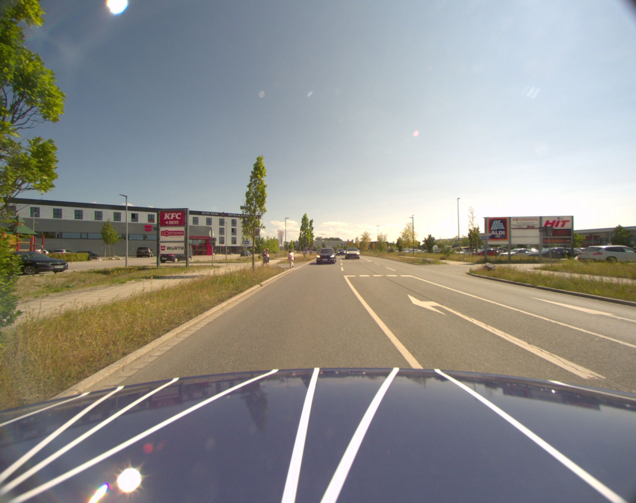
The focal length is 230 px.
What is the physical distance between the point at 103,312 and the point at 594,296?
47.8ft

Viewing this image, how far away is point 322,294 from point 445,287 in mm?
5454

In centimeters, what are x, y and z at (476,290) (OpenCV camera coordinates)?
(626, 153, 928)

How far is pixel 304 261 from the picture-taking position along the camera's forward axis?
27552 mm

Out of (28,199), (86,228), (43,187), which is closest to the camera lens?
(28,199)

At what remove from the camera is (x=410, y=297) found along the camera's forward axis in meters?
7.60

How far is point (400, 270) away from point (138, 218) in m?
81.3

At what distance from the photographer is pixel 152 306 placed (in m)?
6.45

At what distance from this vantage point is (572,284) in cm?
954

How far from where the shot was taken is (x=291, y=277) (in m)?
13.9

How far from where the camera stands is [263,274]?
12693 mm

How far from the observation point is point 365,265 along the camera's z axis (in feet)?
73.0

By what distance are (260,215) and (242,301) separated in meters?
7.48

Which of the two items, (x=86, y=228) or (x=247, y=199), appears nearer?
(x=247, y=199)

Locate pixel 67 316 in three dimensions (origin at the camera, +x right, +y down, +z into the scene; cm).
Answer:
(-536, 138, 501)

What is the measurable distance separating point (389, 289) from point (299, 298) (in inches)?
146

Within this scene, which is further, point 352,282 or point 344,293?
point 352,282

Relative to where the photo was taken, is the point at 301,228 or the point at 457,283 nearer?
the point at 457,283

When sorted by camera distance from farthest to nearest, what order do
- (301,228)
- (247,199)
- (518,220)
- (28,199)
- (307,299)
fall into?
1. (301,228)
2. (518,220)
3. (247,199)
4. (307,299)
5. (28,199)

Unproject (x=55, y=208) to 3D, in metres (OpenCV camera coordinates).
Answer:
(-70.36, -11.41, 62.58)

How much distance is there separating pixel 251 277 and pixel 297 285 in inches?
89.9

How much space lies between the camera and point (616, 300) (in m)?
7.04

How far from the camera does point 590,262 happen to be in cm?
1506
